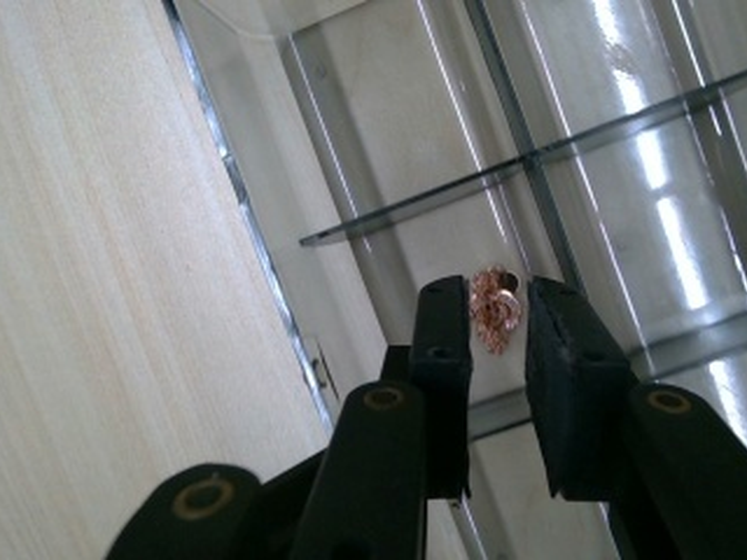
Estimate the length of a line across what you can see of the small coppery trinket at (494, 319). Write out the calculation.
True span ≈ 2.4 cm
Edge pixels: (494, 267), (494, 351)
Span in the image = 351 - 267 = 84 px
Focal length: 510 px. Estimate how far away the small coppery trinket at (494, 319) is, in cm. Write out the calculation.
Distance from the camera = focal length * true span / span in the image = 510 * 2.4 / 84 = 14.6 cm
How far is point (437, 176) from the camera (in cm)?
14.4
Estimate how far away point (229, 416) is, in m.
0.156
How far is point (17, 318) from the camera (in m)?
0.159
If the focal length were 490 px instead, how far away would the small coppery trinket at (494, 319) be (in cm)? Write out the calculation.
Distance from the camera = focal length * true span / span in the image = 490 * 2.4 / 84 = 14.0 cm
